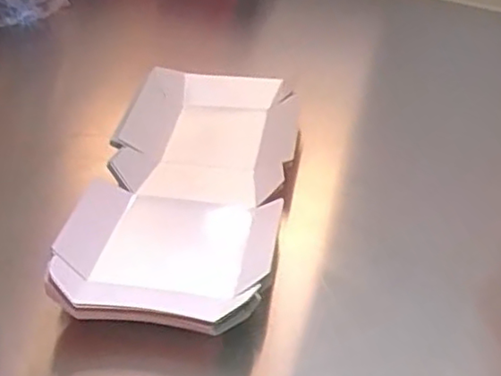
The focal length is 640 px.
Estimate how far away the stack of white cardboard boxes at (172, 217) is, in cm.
57.9
